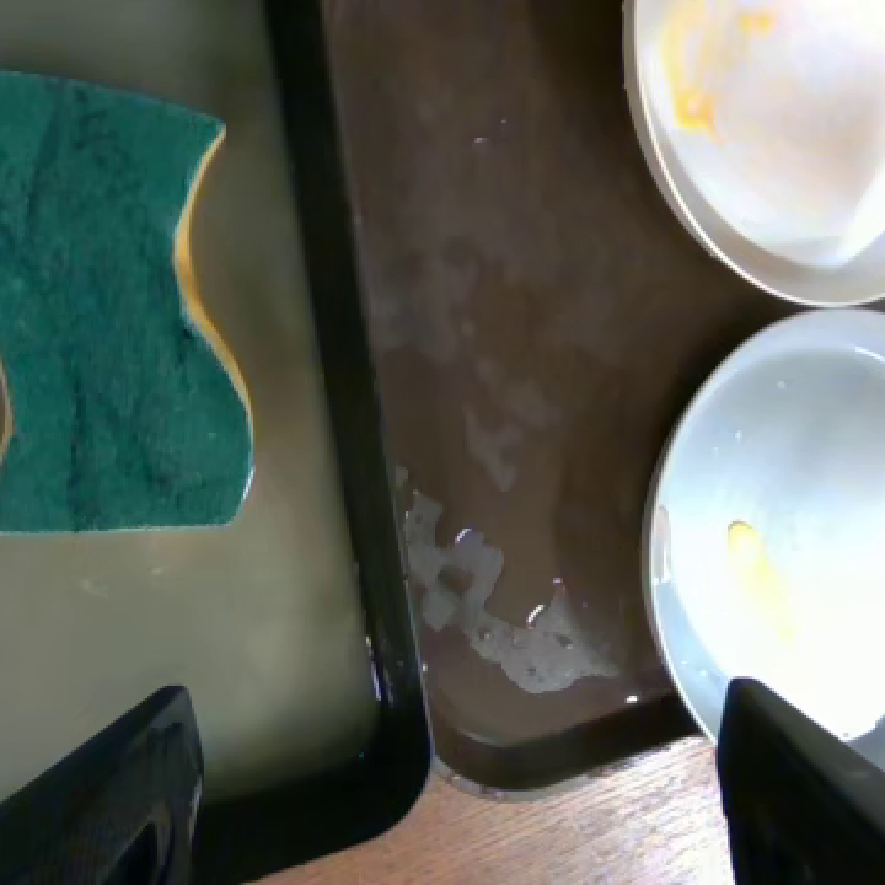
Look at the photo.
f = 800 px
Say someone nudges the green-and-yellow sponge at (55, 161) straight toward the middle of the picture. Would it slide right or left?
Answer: Right.
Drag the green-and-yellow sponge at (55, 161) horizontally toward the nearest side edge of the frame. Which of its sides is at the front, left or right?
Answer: Left.
